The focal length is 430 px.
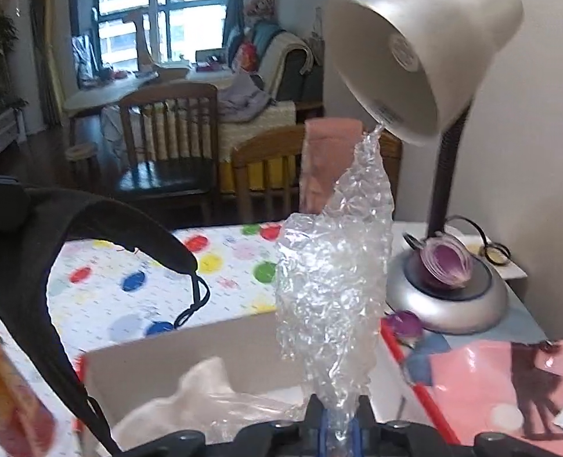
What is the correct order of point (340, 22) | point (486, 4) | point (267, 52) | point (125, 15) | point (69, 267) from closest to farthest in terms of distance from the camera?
point (486, 4)
point (340, 22)
point (69, 267)
point (267, 52)
point (125, 15)

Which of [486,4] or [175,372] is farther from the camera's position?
[175,372]

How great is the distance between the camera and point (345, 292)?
0.137 m

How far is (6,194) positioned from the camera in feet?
0.493

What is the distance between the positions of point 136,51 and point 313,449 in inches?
201.30

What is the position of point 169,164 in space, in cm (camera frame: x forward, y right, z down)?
(191.5, -51.0, -29.7)

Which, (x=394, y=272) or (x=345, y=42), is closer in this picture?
(x=345, y=42)

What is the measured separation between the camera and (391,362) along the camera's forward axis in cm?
35.2

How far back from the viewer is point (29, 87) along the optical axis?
4131mm

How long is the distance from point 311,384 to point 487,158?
0.709 meters

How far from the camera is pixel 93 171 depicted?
3133 mm

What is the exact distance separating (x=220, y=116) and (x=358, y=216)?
6.175 ft

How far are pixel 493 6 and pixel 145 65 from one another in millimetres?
4669

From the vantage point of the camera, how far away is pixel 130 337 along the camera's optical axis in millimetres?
524

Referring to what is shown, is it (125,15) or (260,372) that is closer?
(260,372)

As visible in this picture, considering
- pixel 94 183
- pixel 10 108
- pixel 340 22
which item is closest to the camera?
pixel 340 22

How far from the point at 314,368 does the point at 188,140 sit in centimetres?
194.1

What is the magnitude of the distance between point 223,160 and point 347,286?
1962 mm

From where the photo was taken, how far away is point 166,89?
6.027 feet

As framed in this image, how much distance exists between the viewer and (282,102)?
6.680 ft

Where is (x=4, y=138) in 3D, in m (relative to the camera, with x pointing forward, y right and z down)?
(3.712, -2.841, -1.030)

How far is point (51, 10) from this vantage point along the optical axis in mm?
3955

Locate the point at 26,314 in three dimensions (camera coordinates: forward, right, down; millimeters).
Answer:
(146, -101, 28)
